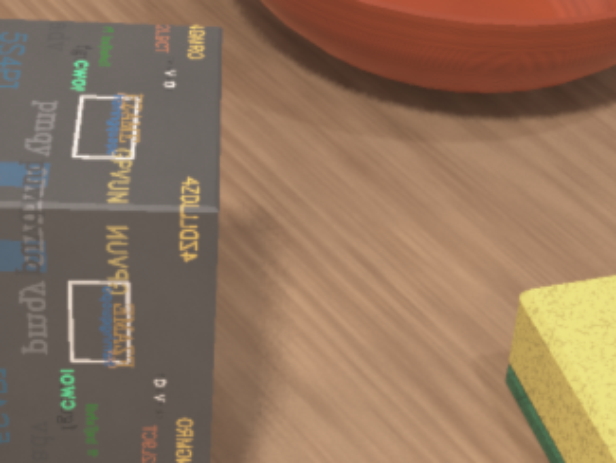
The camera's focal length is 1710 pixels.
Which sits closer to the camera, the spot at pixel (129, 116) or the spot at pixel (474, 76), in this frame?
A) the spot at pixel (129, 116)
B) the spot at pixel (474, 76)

A

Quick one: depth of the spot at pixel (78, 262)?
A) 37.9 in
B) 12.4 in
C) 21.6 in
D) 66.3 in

B

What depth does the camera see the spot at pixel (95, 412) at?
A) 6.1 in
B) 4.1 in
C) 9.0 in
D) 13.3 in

D

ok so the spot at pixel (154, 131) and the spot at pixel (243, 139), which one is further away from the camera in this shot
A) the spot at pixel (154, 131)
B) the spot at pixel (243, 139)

B

